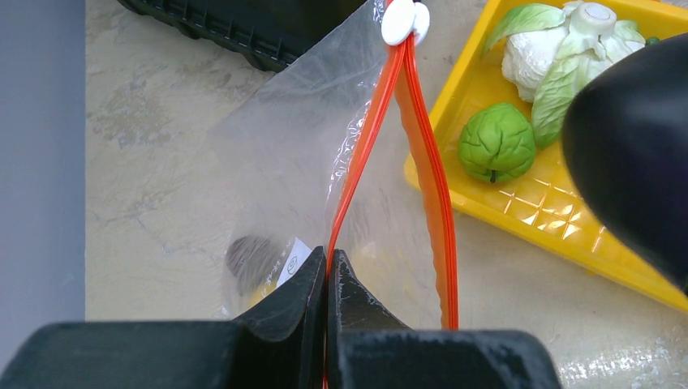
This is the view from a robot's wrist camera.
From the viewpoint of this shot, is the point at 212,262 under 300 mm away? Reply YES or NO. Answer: NO.
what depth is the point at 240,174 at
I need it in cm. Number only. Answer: 40.8
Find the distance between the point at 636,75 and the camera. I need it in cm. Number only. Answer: 12.6
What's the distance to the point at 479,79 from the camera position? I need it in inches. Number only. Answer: 15.1
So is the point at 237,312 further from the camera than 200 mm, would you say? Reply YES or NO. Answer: YES.
